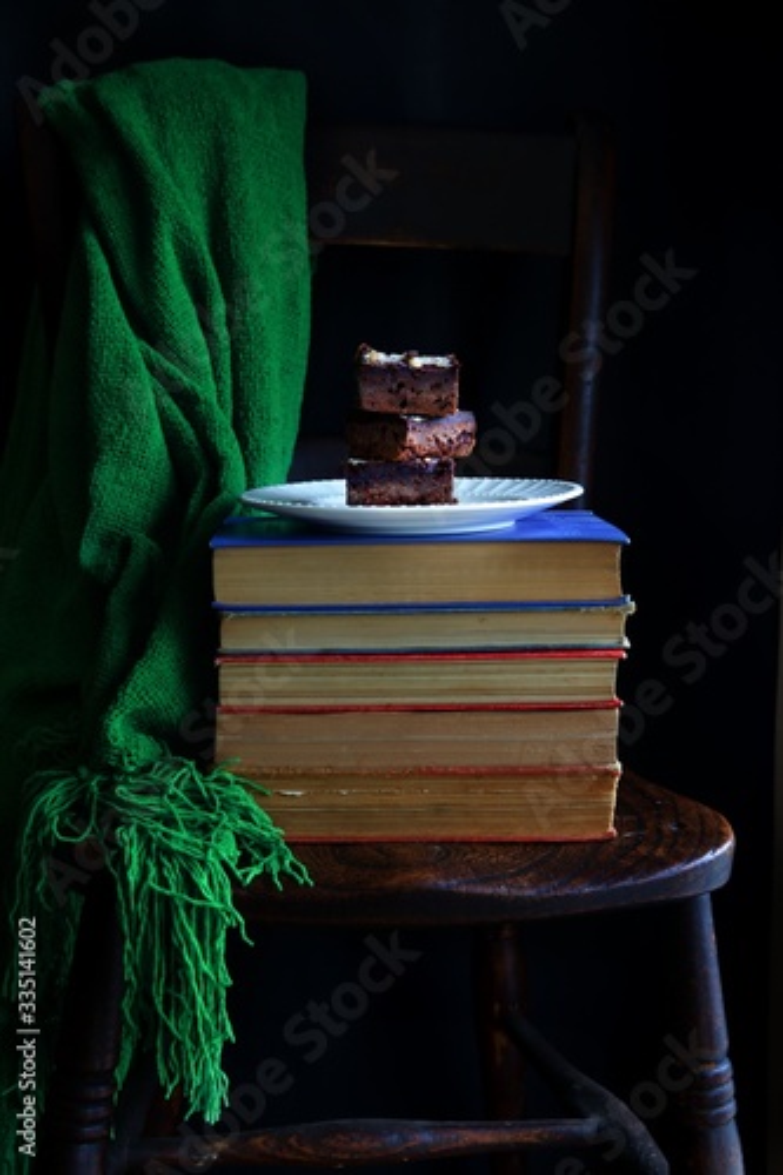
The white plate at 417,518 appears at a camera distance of 1.30 meters.
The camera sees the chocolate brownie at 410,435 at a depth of 1.37 meters.
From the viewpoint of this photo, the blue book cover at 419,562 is 1.29 meters away.
